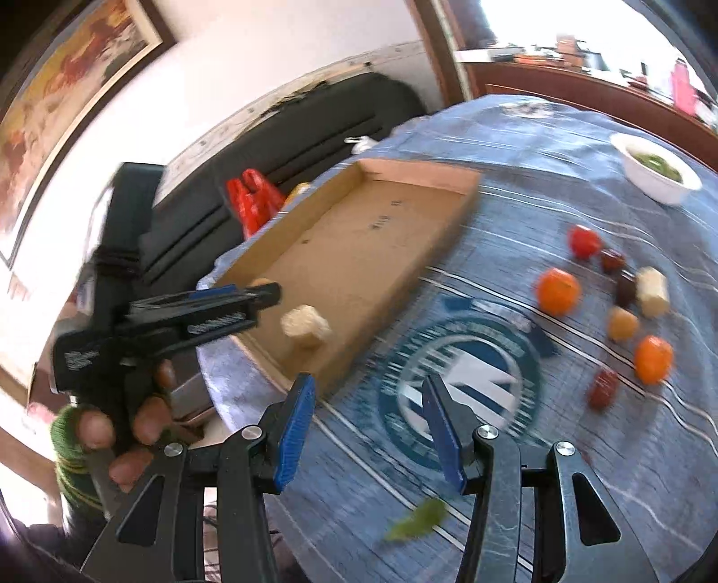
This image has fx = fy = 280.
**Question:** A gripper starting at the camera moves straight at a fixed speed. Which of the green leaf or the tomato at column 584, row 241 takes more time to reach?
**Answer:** the tomato

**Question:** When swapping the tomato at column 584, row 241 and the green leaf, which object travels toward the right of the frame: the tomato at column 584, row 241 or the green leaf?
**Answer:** the green leaf

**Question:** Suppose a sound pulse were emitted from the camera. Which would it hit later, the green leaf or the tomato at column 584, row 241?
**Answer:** the tomato

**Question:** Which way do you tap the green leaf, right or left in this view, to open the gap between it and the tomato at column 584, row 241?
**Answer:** left

